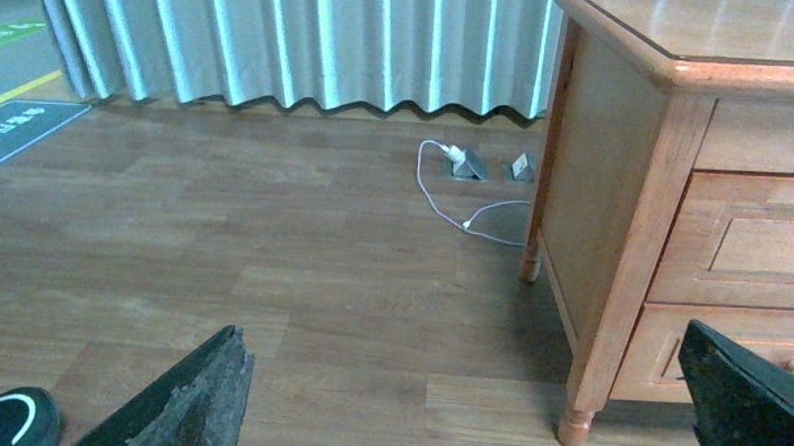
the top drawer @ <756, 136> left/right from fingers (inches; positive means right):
11
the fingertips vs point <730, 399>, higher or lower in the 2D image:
higher
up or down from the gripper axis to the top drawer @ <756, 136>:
down
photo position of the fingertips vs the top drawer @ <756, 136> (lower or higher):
lower
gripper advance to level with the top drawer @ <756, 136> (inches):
13
